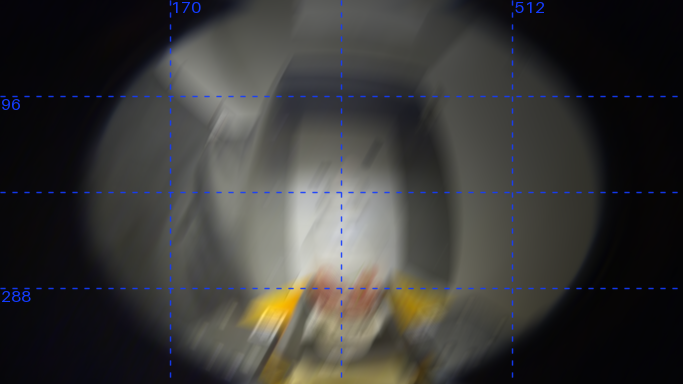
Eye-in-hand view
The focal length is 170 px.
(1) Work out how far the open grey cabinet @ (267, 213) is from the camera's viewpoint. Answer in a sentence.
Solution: That's 0.304 metres.
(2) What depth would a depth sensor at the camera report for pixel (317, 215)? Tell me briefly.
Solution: 0.543 metres, roughly.
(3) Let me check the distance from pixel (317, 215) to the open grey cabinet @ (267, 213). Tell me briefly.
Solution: Just about 0.249 metres.
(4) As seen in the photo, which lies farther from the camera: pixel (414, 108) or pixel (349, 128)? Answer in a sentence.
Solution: I'd go with pixel (349, 128).
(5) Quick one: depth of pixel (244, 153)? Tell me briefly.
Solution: About 1.089 metres.
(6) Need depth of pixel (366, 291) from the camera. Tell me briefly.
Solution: Roughly 0.106 metres from the viewpoint.
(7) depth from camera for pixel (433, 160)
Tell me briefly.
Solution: Around 0.372 metres.
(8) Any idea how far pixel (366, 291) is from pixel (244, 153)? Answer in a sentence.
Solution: I'd say 1.301 metres.
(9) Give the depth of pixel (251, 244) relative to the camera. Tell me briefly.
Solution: Approximately 0.220 metres.
